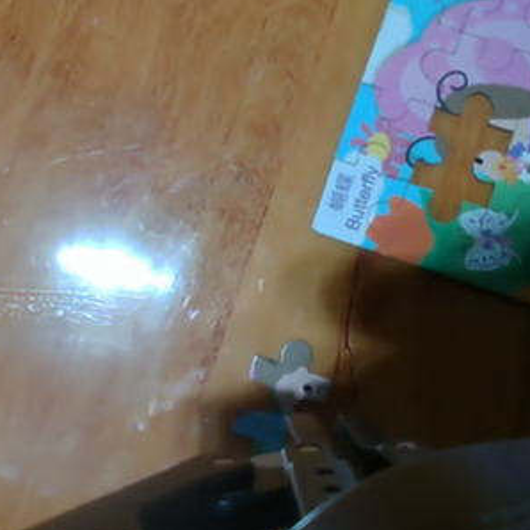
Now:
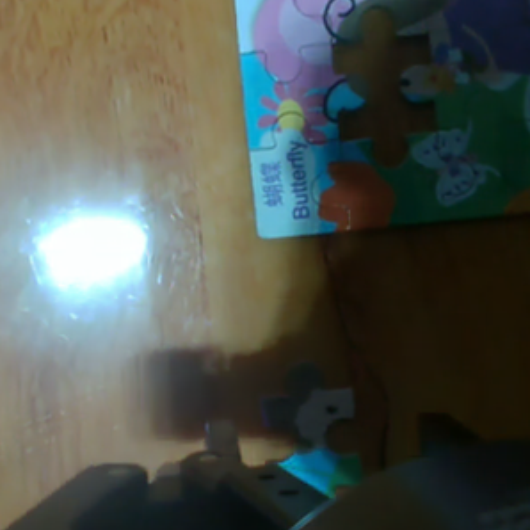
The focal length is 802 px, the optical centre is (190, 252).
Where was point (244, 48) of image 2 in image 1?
[366, 80]
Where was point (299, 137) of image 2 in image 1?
[378, 166]
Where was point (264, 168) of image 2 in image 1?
[339, 177]
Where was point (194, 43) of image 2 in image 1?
[329, 60]
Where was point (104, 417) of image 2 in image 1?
[128, 314]
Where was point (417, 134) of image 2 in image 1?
[470, 204]
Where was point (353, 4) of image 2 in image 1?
[465, 83]
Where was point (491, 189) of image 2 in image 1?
[510, 273]
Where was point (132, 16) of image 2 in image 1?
[291, 19]
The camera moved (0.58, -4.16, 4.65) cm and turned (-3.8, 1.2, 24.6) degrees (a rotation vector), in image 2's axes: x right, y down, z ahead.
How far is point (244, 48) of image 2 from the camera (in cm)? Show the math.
Same point in image 1: (366, 80)
Lens distortion: small
Corrected for the turn = (366, 80) rotated by (3.8, -1.2, -24.6) degrees = (252, -30)
Disparity in y = -30 - 48 = -78 px
Pixels from centre = -30 - 252 = -282 px
Depth = (focal length * move down - pixels from centre * move ahead) / disparity = (802 * (-4.16) - (-282) * 4.65) / (-78) = (-3336.32 - (-1311.3)) / (-78) = -2025.02 / (-78) = 26.0 cm
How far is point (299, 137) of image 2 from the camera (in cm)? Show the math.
Same point in image 1: (378, 166)
Lens distortion: small
Corrected for the turn = (378, 166) rotated by (3.8, -1.2, -24.6) degrees = (299, 46)
Disparity in y = 46 - 137 = -91 px
Pixels from centre = 46 - 252 = -206 px
Depth = (focal length * move down - pixels from centre * move ahead) / disparity = (802 * (-4.16) - (-206) * 4.65) / (-91) = (-3336.32 - (-957.9)) / (-91) = -2378.42 / (-91) = 26.1 cm
